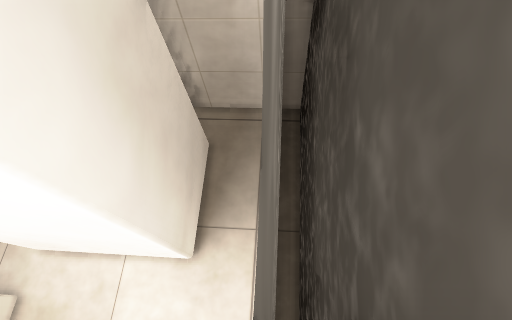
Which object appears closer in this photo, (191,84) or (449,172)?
(449,172)

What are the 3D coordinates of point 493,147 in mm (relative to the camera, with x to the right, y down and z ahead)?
(111, -6, 141)

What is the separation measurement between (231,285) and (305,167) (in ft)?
2.02

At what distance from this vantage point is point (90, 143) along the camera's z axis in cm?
60.7

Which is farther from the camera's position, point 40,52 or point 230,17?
point 230,17

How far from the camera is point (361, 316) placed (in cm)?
34.8

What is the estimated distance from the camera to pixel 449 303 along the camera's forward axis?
17.2 cm

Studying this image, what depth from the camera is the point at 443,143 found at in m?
0.18

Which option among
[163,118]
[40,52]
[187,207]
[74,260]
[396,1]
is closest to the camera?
[396,1]

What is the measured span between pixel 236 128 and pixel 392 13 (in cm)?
139.5

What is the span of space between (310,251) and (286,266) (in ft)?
1.56

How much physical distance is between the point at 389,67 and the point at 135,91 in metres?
0.67

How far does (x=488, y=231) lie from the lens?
0.14 metres

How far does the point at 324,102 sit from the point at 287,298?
0.93 meters

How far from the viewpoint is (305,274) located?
1.04 m

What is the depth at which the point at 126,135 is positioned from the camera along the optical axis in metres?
0.75

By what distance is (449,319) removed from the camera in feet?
0.56

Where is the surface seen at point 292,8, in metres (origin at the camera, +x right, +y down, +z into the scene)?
(0.134, -0.555, 1.106)

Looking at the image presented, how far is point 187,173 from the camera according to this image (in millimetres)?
1248

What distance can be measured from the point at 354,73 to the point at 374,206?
0.659ft

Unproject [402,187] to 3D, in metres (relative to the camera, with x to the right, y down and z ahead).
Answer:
(0.118, 0.022, 0.244)

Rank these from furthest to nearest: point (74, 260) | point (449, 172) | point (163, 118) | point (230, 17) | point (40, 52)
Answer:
point (74, 260) → point (230, 17) → point (163, 118) → point (40, 52) → point (449, 172)

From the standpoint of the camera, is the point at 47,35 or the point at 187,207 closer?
the point at 47,35
